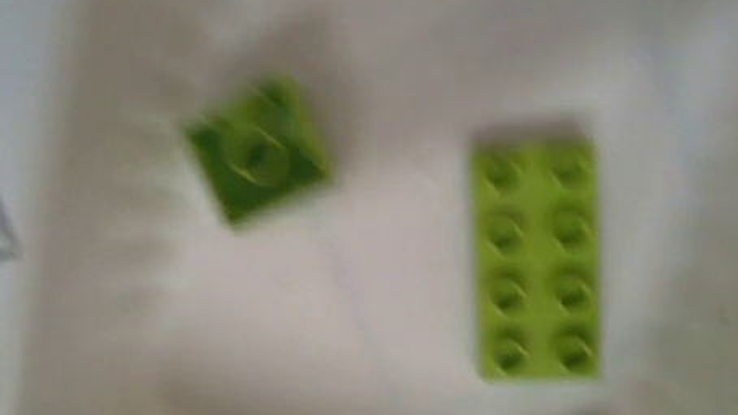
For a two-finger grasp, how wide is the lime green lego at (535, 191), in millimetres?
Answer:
It measures about 31 mm.
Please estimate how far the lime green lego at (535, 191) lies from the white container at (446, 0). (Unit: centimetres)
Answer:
I'd say 5.8 cm.
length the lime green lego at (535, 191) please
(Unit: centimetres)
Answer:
Probably 6.3 cm.
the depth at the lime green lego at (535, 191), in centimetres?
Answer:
Around 16.7 cm.
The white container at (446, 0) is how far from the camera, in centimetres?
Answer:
The depth is 17.6 cm.
